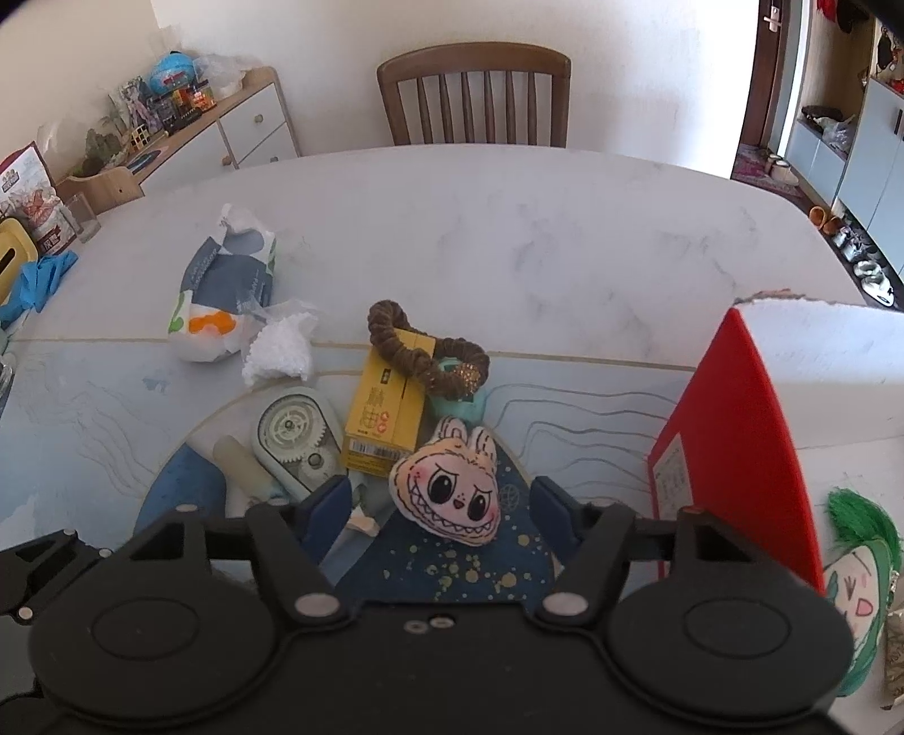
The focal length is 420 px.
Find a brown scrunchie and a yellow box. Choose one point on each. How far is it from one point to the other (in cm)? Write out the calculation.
Brown scrunchie: pixel (459, 384), depth ≈ 19.4 cm
Yellow box: pixel (387, 406), depth ≈ 18.6 cm
Difference across the image ≈ 3.4 cm
Depth difference = 19.4 − 18.6 = 0.8 cm
Distance = √(difference across the image² + depth difference²) = √(3.4² + 0.8²) = 3.5 cm
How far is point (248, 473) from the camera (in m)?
0.20
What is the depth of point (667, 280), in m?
0.27
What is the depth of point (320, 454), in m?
0.20
